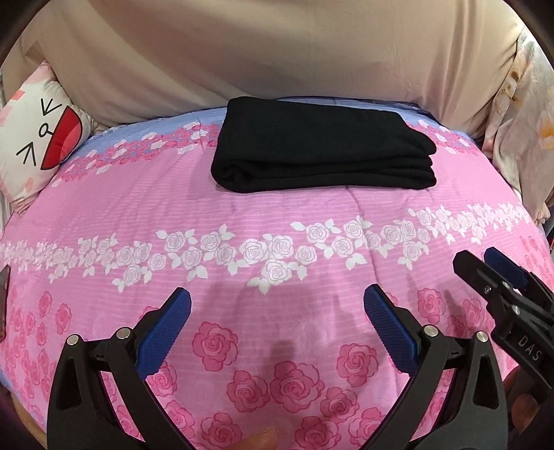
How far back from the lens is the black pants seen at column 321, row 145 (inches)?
8.8 inches
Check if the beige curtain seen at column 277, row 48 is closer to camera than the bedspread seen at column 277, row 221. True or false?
false
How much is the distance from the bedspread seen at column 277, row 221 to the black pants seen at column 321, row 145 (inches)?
3.9 inches
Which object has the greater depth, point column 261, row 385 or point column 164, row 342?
point column 261, row 385
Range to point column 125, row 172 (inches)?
11.5 inches
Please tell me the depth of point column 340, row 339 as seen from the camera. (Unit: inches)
5.5 inches
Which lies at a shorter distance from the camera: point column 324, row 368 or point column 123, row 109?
point column 324, row 368
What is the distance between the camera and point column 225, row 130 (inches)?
9.2 inches
